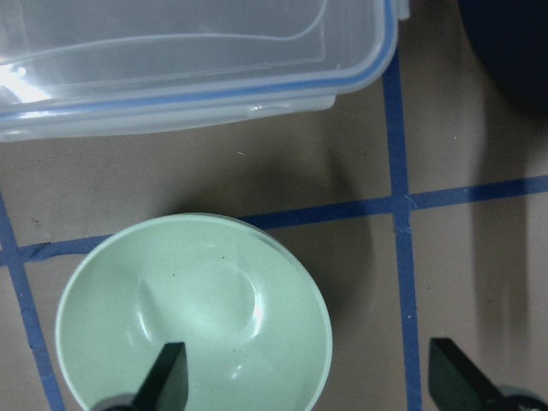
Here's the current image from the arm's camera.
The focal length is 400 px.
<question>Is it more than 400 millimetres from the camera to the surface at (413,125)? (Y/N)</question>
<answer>N</answer>
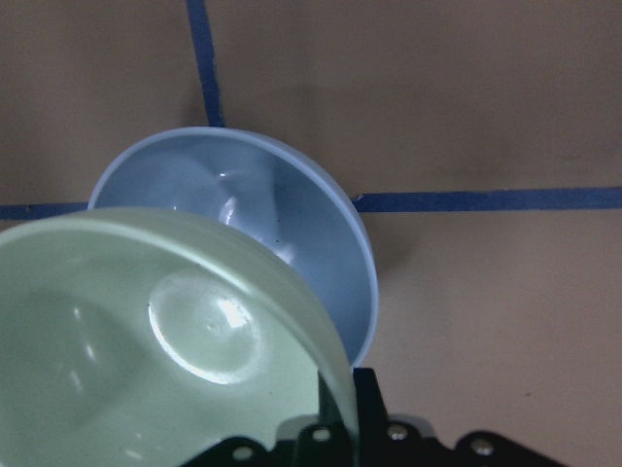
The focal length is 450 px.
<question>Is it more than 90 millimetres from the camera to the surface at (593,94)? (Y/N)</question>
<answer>Y</answer>
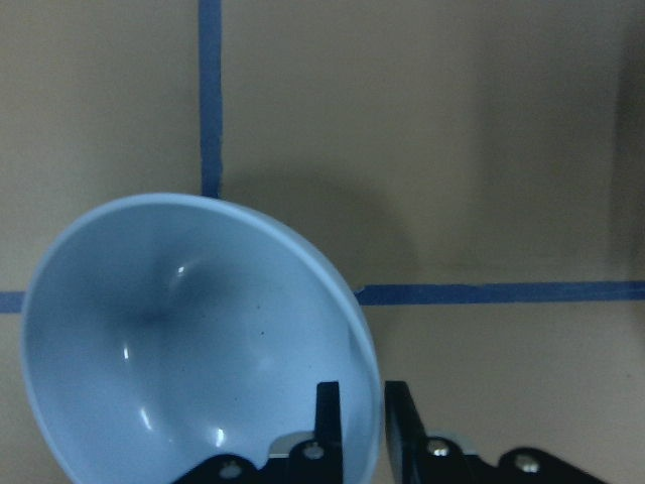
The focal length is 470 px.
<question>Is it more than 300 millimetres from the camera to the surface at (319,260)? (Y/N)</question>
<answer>N</answer>
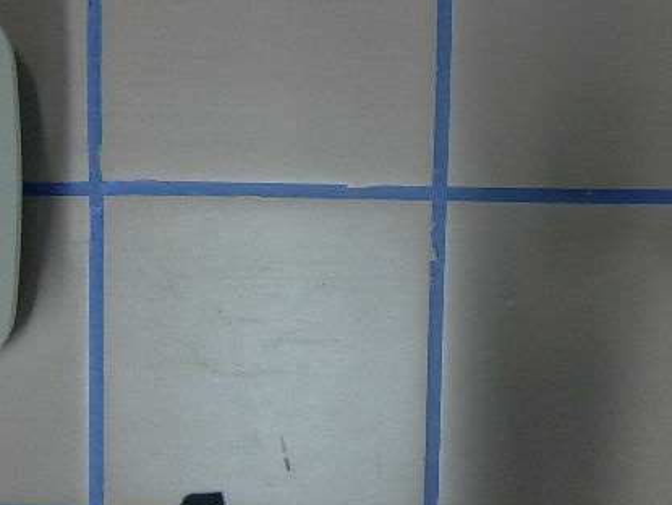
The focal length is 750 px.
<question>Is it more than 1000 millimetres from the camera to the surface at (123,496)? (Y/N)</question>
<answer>N</answer>
